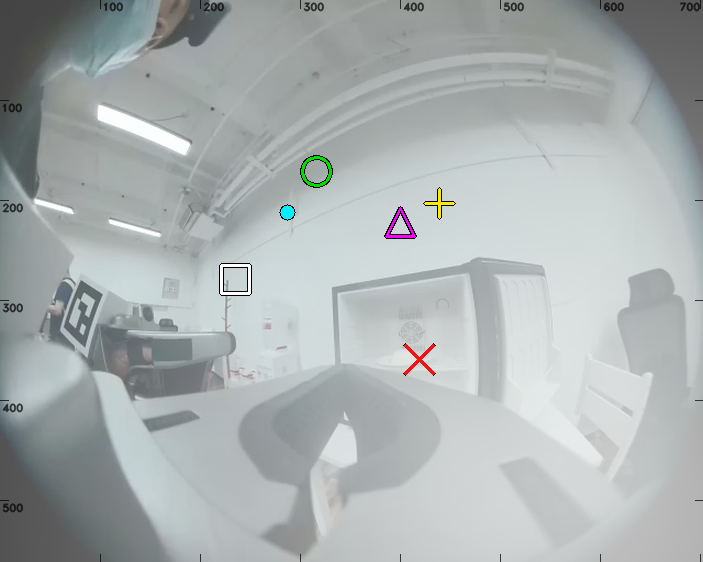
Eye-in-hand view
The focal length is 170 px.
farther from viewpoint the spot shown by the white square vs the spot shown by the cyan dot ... the spot shown by the white square
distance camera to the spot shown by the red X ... 0.46 metres
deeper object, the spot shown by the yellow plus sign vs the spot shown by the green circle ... the spot shown by the green circle
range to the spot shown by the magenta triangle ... 1.15 metres
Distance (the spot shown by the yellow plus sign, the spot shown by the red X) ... 1.07 metres
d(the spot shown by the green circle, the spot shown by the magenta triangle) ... 1.21 metres
